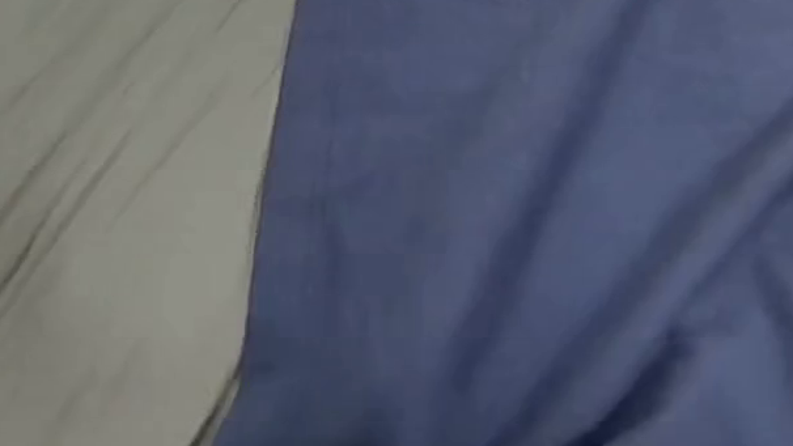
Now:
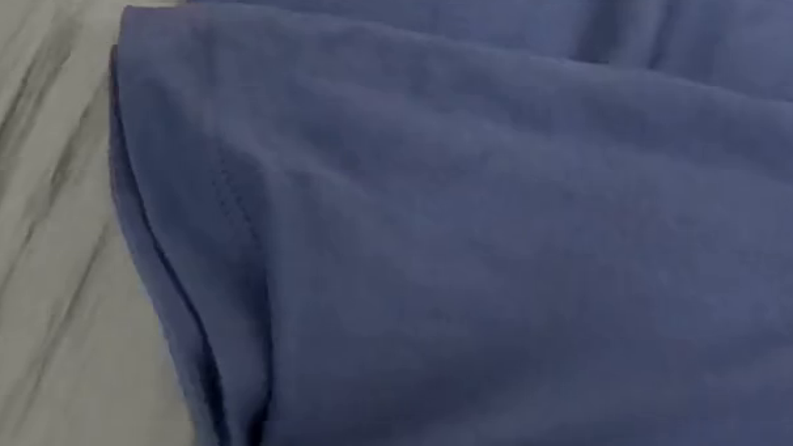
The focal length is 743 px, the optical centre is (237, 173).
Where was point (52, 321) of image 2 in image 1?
[184, 166]
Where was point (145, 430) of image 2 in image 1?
[245, 242]
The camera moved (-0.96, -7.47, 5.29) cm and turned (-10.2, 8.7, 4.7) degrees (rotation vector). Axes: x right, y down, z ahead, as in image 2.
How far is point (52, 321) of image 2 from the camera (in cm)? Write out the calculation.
In image 1: (184, 166)
Lens distortion: small
With the camera's turn undone = (184, 166) rotated by (10.2, -8.7, -4.7) degrees = (60, 40)
Parallax in y = 40 - 321 = -281 px
Pixels from centre = 40 - 173 = -133 px
Depth = (focal length · move down - pixels from centre · move ahead) / parallax = (743 · (-7.47) - (-133) · 5.29) / (-281) = (-5550.21 - (-703.57)) / (-281) = -4846.64 / (-281) = 17.2 cm
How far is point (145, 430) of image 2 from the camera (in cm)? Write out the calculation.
In image 1: (245, 242)
Lens distortion: too large to triangulate
Estimated depth ≈ 15.9 cm
